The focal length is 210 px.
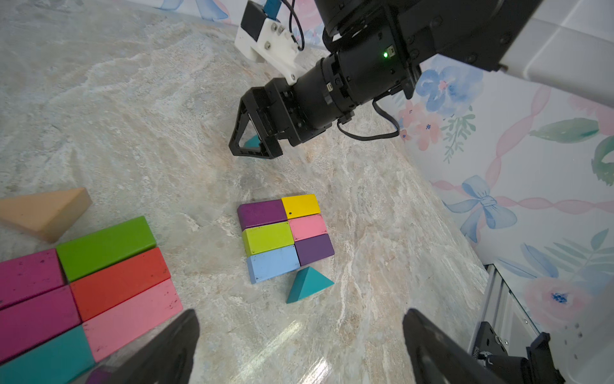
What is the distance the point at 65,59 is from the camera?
240mm

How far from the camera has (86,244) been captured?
0.576 ft

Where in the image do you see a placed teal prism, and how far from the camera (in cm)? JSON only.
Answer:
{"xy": [307, 284], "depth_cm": 24.8}

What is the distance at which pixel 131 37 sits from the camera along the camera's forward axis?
295 millimetres

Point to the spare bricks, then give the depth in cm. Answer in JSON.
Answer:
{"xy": [119, 282], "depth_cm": 17.6}

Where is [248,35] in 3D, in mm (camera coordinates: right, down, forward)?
(-61, -168, 241)

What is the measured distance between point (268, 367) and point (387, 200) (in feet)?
1.148

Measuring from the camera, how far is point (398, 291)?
359 millimetres

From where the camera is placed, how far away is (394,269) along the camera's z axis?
37.6 centimetres

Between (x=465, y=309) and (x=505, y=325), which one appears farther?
(x=505, y=325)

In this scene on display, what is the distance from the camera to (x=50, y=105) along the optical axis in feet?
0.705

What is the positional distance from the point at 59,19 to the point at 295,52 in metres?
0.284

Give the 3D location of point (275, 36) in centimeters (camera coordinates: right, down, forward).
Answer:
(-3.0, -16.5, 23.9)

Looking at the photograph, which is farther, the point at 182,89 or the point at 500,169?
the point at 500,169

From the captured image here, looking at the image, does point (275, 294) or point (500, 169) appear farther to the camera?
point (500, 169)

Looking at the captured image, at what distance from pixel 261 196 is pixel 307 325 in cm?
16.3

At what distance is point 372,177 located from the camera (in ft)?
1.501

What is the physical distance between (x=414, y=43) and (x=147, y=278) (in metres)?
0.283

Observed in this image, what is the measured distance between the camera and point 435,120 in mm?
590
